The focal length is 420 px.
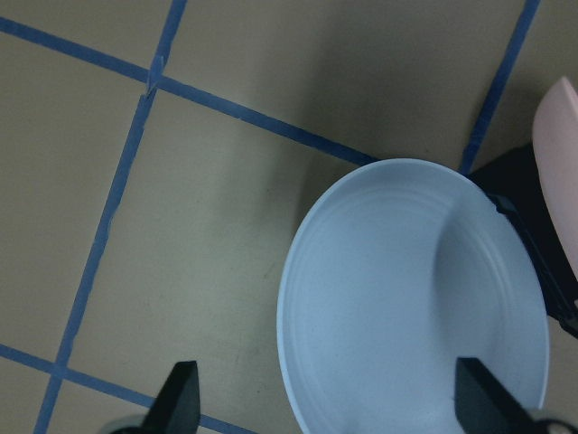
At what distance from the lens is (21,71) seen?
1.003 ft

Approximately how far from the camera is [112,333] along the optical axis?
0.33m

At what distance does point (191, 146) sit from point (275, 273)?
116 millimetres

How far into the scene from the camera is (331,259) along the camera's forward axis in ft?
0.93

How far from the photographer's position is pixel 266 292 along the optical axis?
12.82 inches

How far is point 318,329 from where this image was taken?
28.1cm

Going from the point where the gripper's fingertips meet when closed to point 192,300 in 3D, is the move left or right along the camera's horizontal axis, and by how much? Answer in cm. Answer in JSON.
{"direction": "left", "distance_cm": 8.9}

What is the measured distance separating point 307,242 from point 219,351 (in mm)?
129

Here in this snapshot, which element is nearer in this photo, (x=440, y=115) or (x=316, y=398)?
(x=316, y=398)

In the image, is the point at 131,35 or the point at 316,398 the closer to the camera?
the point at 316,398

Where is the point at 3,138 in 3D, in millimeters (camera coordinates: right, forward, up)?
(-215, 311, 60)

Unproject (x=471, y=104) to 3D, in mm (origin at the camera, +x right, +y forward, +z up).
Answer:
(134, 310, 85)

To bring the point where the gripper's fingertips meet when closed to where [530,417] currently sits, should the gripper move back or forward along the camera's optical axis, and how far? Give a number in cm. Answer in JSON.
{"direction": "back", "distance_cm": 4.9}

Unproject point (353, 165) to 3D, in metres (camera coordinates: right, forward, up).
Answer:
(0.047, 0.315, 0.040)

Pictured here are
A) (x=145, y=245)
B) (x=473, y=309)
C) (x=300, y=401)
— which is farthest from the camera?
(x=145, y=245)

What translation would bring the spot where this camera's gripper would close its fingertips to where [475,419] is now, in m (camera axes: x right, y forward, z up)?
(0.045, -0.030, -0.005)

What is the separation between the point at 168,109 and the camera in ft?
1.02

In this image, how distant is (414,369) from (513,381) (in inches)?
2.54

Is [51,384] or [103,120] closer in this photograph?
[103,120]

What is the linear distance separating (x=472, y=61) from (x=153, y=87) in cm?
23.6

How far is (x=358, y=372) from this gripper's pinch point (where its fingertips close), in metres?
0.14

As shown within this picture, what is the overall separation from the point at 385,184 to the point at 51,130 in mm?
246

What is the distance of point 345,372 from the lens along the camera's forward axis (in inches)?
11.30

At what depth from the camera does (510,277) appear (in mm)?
284

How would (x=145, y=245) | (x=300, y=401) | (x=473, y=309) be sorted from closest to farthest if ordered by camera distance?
(x=300, y=401) < (x=473, y=309) < (x=145, y=245)

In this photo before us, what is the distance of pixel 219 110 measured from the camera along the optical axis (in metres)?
0.31

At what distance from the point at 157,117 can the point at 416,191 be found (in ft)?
0.64
